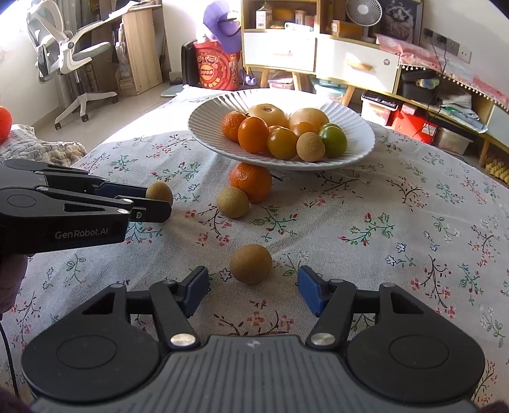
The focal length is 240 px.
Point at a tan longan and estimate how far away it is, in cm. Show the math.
Location: (251, 261)
Endpoints: (231, 273), (270, 254)
Apparent size = √((270 - 231)² + (273 - 254)²) = 43 px
True size ≈ 2.8 cm
Distance = focal length · true size / apparent size = 240 · 2.8 / 43 = 15.6 cm
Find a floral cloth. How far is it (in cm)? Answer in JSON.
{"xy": [410, 217], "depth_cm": 18.8}
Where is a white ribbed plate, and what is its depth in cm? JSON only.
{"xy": [205, 118], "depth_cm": 25.3}
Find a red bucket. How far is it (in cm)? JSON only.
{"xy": [218, 72], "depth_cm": 116.0}
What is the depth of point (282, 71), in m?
1.05
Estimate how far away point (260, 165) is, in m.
0.18
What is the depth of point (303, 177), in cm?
23.2
